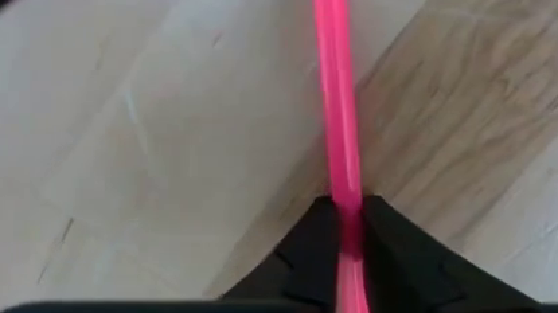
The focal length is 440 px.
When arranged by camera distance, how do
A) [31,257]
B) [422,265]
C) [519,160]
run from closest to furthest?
[422,265] → [519,160] → [31,257]

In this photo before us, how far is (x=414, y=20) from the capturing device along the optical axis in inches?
3.28

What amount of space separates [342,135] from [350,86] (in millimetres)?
10

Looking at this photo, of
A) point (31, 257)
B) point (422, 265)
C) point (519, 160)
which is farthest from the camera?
point (31, 257)

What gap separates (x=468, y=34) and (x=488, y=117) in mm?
18

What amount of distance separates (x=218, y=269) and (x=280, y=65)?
51 mm

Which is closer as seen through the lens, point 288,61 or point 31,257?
point 288,61

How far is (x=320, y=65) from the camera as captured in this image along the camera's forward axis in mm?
88

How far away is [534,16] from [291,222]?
2.60 inches

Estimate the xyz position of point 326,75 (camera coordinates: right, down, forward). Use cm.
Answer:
(1.0, -1.6, 8.8)

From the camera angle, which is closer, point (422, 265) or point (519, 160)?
point (422, 265)

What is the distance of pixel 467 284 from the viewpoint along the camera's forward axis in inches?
2.45

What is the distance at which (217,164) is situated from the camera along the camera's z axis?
0.319 feet

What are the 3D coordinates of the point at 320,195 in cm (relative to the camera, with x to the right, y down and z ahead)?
(0.9, 0.9, 9.6)

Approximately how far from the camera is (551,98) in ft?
0.280

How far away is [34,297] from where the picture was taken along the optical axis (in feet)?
0.374

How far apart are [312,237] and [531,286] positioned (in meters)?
0.058

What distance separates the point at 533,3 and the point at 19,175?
11.7 centimetres

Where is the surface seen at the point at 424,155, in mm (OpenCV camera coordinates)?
(31, 0, 92)

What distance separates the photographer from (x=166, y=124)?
96 millimetres

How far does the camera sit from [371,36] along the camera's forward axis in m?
0.085

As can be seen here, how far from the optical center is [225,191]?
99 millimetres

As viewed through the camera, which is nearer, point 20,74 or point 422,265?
point 422,265
